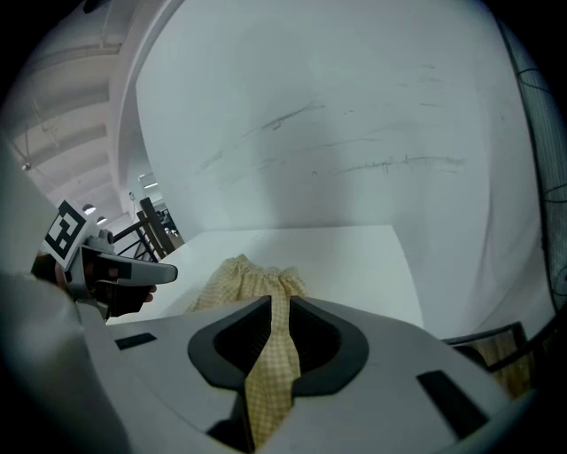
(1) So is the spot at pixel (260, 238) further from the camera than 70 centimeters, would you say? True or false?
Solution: False
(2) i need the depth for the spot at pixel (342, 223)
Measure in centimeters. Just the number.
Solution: 32.3
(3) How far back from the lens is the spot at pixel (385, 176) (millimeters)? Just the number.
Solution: 227
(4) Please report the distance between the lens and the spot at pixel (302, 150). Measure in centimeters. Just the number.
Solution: 27.7
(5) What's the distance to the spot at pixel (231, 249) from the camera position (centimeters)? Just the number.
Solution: 38.4
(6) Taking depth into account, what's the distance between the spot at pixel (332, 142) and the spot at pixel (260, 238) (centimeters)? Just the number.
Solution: 31.0
